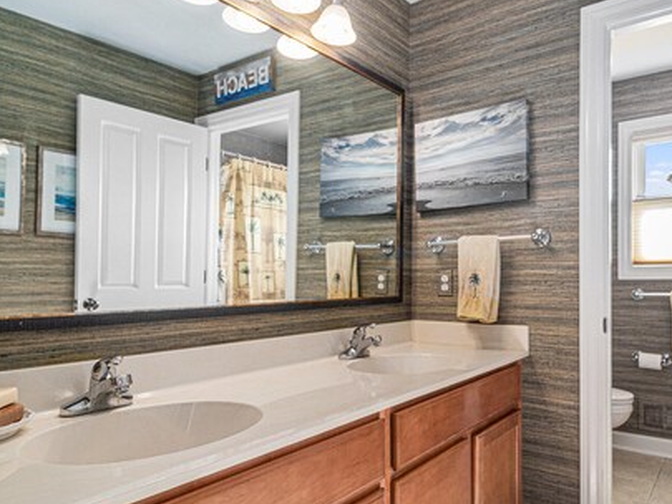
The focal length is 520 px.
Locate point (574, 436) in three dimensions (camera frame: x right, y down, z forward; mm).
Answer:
(896, 693, 1841)

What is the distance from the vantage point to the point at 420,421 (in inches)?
52.3

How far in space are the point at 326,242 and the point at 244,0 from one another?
0.84 metres

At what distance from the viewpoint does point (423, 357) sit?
192cm

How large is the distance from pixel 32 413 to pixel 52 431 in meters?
0.10

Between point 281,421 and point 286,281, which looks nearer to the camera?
point 281,421

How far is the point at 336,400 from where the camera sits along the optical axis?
119 centimetres

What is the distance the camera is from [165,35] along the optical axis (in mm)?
1456

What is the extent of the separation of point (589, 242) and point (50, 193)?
5.51 ft

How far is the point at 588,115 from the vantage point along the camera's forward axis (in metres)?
1.85

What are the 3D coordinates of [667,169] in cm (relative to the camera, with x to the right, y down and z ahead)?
(206, -51, 310)

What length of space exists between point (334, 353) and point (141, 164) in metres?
0.95

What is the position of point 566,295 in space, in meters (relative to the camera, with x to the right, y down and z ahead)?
(0.87, 0.17, 1.88)

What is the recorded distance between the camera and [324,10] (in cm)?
194

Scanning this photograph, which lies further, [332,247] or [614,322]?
[614,322]

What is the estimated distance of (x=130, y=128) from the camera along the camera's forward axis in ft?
4.45

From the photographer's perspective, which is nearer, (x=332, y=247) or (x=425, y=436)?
(x=425, y=436)

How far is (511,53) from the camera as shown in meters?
2.08

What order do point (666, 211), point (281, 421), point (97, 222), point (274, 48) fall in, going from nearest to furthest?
1. point (281, 421)
2. point (97, 222)
3. point (274, 48)
4. point (666, 211)

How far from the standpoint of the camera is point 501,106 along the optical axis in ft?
6.78

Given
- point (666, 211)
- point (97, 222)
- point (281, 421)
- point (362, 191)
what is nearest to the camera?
point (281, 421)

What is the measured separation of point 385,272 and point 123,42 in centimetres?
129

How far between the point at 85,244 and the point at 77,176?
16cm
